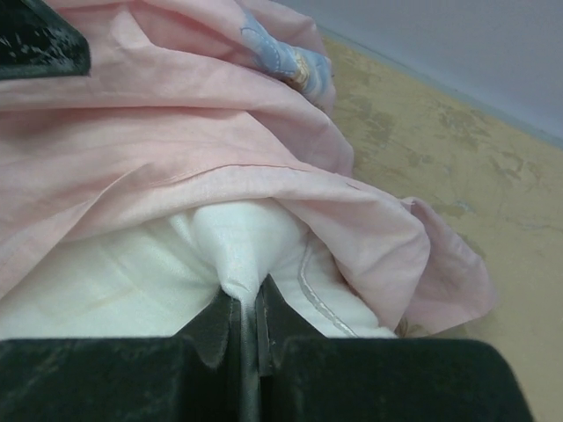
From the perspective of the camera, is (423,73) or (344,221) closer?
(344,221)

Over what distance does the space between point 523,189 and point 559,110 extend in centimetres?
12.0

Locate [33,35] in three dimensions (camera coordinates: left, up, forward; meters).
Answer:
(0.078, 0.055, 0.115)

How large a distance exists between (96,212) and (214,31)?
0.10 m

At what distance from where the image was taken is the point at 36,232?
5.73 inches

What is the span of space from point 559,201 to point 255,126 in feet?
1.33

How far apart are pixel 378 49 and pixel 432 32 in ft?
0.25

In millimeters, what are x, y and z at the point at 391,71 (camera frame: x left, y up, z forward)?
(-148, 188, 529)

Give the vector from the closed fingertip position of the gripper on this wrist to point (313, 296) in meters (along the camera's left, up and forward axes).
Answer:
(-0.026, -0.008, 0.015)

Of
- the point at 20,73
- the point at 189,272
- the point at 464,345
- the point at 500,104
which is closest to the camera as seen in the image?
the point at 464,345

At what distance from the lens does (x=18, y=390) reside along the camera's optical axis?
30 mm

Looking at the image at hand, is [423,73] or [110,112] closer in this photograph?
[110,112]

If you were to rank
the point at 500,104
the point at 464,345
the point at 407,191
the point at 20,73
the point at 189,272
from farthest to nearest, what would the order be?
1. the point at 500,104
2. the point at 407,191
3. the point at 189,272
4. the point at 20,73
5. the point at 464,345

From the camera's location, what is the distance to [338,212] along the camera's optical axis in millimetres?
163

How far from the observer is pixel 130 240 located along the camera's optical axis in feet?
0.50

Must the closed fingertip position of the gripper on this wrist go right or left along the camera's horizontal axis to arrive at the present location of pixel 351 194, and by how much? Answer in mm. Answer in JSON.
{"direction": "right", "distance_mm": 41}

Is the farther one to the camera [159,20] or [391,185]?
[391,185]

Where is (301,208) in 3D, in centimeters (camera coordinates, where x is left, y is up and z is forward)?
(-0.8, 0.1, 15.6)

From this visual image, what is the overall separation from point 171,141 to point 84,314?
0.08 meters

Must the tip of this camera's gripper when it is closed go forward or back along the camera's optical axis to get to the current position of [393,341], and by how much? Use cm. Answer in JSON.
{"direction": "back", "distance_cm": 11.2}

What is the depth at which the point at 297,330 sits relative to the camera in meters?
0.09

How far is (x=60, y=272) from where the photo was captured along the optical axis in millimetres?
152

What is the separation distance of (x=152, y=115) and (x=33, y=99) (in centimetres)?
4.8

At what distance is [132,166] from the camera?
15.2 centimetres

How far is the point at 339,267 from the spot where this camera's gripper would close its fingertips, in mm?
48

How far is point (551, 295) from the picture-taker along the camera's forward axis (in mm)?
379

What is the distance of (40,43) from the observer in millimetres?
116
